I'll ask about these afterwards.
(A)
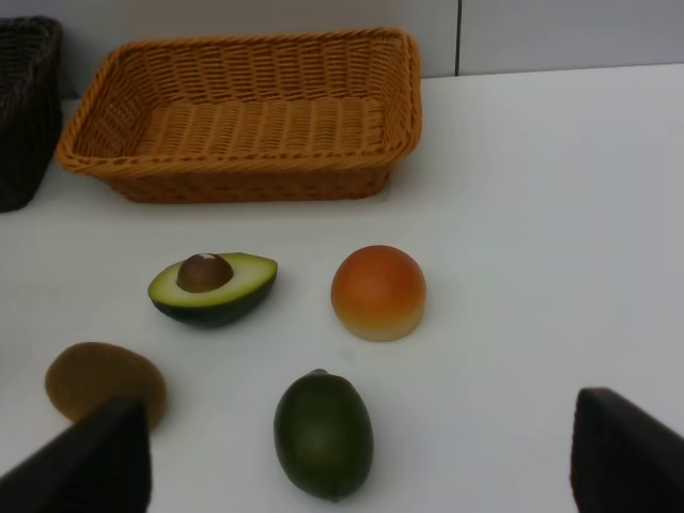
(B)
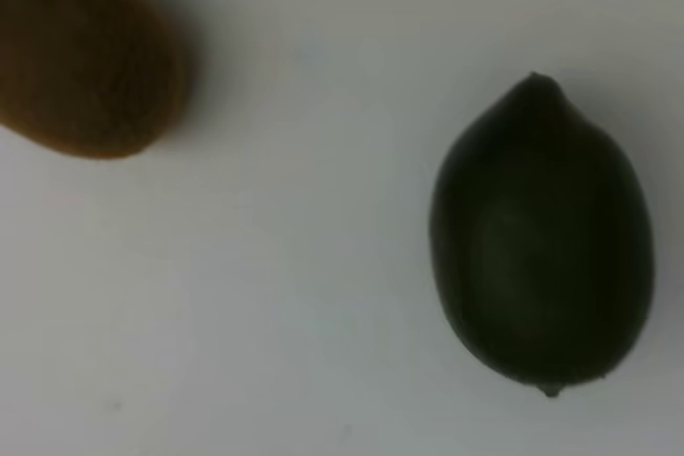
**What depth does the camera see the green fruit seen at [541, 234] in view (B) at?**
approx. 0.198 m

